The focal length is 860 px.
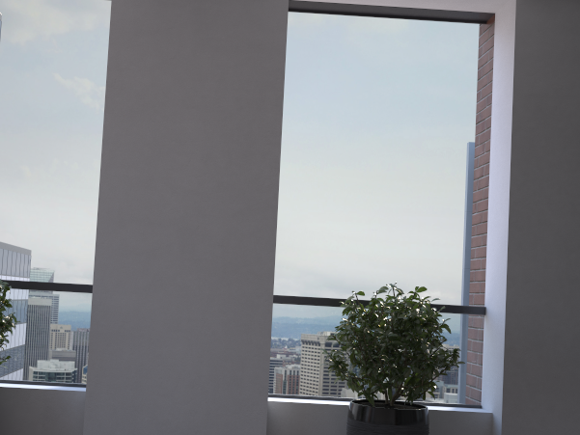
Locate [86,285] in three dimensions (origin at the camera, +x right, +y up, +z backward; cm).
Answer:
(-120, -40, -495)

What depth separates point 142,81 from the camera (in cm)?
477

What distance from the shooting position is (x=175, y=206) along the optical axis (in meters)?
4.73

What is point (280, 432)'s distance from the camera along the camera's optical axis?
483 cm

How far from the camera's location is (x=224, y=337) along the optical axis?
4694 millimetres

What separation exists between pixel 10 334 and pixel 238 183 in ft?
5.31

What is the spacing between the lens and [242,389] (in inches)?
184

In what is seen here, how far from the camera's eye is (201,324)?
4.69 metres

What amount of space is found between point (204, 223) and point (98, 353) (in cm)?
92

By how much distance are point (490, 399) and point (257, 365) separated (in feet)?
4.56

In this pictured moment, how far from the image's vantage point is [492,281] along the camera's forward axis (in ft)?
16.8

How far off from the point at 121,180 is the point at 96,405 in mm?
1245

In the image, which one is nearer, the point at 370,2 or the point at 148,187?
the point at 148,187

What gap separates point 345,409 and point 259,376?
0.56m

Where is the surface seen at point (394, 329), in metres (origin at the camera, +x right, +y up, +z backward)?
(0.54, -0.58, -4.47)

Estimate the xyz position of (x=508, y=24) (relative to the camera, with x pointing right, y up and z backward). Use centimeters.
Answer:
(127, 113, -515)

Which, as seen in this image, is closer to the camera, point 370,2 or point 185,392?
point 185,392

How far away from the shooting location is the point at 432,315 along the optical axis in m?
4.41

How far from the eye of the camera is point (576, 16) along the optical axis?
200 inches

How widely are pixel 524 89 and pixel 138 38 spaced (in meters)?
2.21
